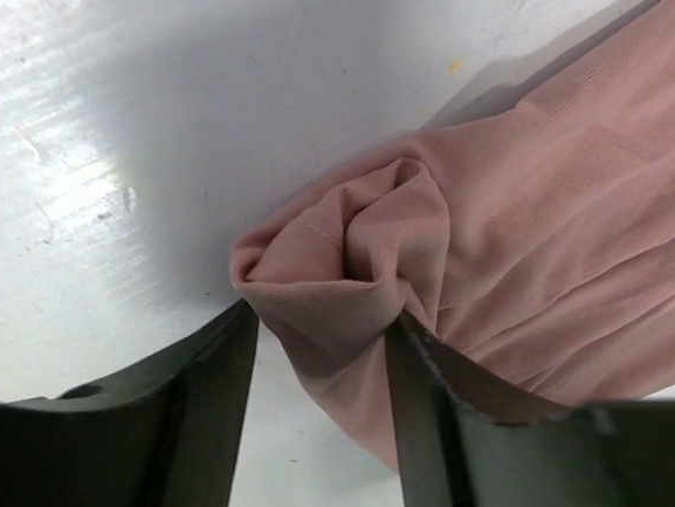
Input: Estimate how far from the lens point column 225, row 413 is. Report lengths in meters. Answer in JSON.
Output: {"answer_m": 0.115}
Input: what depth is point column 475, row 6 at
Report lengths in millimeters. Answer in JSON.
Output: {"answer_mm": 113}
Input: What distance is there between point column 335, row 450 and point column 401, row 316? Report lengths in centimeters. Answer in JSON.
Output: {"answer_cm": 12.8}
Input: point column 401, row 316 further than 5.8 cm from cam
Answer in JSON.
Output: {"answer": true}
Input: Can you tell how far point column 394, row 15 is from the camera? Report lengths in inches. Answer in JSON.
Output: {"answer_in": 4.3}
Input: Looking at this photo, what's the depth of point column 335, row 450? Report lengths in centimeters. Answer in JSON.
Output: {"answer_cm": 22.7}
